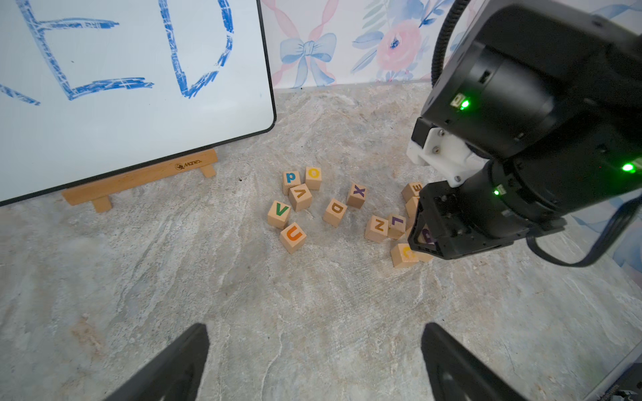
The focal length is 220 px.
1. Work out how much farther point (127, 210) lies from the camera than point (172, 377) does. Measure in centimeters. Round it.
around 28 centimetres
2. Work out how much farther point (287, 114) lies from the camera than point (242, 338) does. Measure in centimeters. Round it.
around 23 centimetres
3. Work out how much farther point (289, 102) lies from the camera than point (230, 290) does. Measure in centimeters. Round it.
around 23 centimetres
